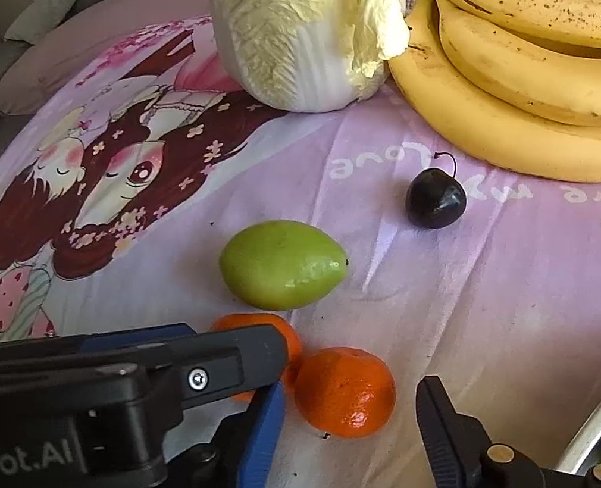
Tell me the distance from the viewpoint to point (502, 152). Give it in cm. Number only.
17
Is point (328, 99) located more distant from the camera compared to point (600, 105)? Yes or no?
yes
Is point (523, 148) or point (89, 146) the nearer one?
point (523, 148)
